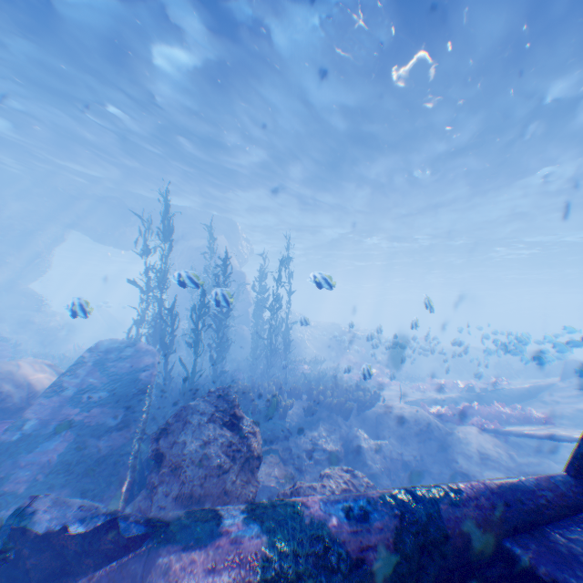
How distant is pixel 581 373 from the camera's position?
9859 mm

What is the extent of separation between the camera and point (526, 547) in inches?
80.0

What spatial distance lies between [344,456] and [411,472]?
2793 millimetres

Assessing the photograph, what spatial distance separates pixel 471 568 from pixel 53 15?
15.9 metres

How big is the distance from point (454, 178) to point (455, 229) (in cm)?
892

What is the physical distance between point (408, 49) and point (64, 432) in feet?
45.4

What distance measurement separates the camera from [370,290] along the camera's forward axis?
6259 centimetres

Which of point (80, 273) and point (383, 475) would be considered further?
point (80, 273)

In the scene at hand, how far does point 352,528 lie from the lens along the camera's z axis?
201cm

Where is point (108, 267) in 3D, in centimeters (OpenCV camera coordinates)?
(-3712, -491, 5925)

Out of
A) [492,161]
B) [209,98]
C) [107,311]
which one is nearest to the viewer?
[209,98]

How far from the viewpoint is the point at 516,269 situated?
36.2 m

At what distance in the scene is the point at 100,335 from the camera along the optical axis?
1299 inches

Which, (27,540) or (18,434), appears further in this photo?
(18,434)

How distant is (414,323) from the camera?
1060 centimetres

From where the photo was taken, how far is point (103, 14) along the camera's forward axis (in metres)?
9.25

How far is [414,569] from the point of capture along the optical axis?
195 cm

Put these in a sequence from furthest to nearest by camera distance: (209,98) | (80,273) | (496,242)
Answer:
(80,273) > (496,242) > (209,98)

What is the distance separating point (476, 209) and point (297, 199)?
1288 centimetres

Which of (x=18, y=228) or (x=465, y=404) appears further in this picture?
(x=18, y=228)

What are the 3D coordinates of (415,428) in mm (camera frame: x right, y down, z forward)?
(4512, 4975, 10578)

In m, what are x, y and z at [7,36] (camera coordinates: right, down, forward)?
(-10.02, -8.99, 10.29)

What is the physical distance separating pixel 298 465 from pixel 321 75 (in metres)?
13.0
